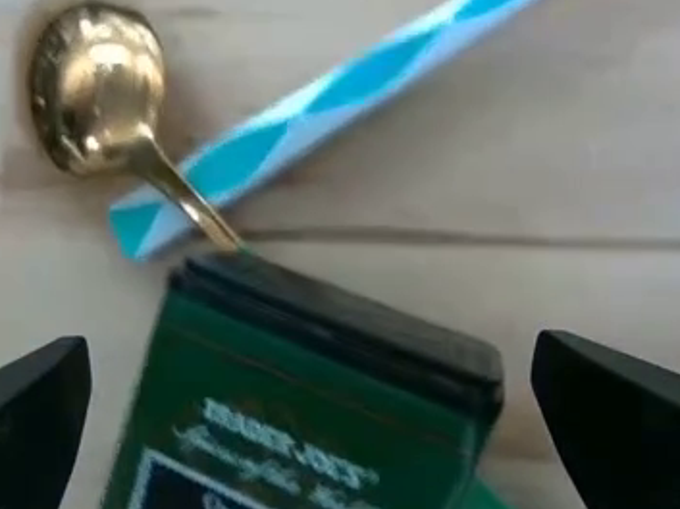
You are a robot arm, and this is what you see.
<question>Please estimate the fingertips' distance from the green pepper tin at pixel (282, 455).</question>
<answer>1.7 centimetres.</answer>
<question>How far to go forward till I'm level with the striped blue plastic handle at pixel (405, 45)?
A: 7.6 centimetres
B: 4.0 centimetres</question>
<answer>B: 4.0 centimetres</answer>
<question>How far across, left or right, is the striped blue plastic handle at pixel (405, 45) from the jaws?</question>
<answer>Right: 1.7 centimetres.</answer>
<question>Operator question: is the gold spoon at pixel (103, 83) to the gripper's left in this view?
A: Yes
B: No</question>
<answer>A: Yes</answer>
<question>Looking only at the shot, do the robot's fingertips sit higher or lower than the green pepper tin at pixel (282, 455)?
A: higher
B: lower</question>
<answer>A: higher</answer>
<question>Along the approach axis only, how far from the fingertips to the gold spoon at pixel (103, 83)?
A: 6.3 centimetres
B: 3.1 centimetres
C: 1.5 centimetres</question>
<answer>A: 6.3 centimetres</answer>
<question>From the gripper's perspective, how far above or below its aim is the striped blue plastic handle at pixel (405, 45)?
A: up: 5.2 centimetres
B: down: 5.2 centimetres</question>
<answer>A: up: 5.2 centimetres</answer>
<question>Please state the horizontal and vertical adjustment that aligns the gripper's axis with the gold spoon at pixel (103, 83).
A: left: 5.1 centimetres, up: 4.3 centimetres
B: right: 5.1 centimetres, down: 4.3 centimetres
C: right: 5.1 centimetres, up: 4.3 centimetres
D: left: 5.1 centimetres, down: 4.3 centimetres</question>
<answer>A: left: 5.1 centimetres, up: 4.3 centimetres</answer>
